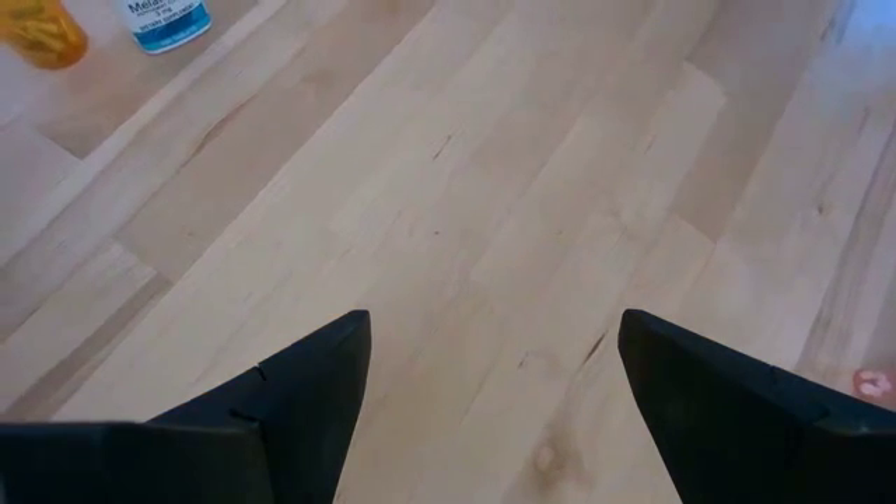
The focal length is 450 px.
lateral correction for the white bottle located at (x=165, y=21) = left
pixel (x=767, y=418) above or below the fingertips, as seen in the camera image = below
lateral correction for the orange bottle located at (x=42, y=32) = left
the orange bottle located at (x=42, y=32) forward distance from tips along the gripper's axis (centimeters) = 19.6
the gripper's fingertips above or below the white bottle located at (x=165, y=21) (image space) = below
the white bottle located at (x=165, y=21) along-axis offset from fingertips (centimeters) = 21.8
